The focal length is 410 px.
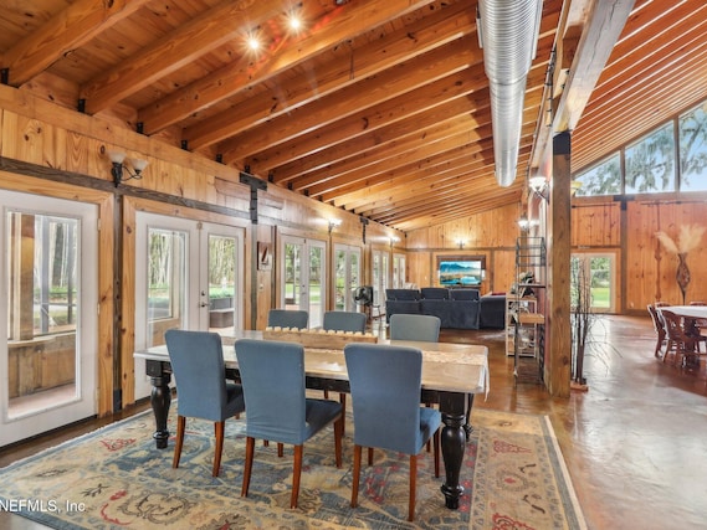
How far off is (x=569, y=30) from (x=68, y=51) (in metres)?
3.73

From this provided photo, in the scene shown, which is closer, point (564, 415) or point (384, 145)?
point (564, 415)

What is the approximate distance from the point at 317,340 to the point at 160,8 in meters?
2.48

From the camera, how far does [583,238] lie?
1153 cm

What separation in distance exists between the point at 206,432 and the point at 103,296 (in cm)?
150

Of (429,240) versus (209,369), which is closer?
(209,369)

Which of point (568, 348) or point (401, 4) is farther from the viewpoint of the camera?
point (568, 348)

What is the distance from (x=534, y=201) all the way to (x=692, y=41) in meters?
3.14

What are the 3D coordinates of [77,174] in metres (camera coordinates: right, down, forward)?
(-2.27, -0.75, 3.31)

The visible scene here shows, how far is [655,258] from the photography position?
10.9 m

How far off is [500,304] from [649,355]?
2.78 metres

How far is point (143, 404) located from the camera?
12.8ft

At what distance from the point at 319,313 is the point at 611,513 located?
5896 mm

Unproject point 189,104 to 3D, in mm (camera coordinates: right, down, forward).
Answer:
(-1503, -1468, 3706)

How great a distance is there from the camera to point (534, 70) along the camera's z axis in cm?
456

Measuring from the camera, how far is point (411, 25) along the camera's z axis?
336 centimetres

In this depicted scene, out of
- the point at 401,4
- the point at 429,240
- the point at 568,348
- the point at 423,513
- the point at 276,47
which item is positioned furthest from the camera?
the point at 429,240

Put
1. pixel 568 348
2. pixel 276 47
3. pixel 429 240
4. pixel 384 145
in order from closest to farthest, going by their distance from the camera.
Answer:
pixel 276 47 < pixel 568 348 < pixel 384 145 < pixel 429 240

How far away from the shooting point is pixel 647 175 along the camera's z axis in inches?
431

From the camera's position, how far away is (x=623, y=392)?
426 cm

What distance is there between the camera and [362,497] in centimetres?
229

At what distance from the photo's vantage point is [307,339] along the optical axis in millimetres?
2957

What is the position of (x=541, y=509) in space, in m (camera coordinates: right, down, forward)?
(0.99, 1.30, 2.18)
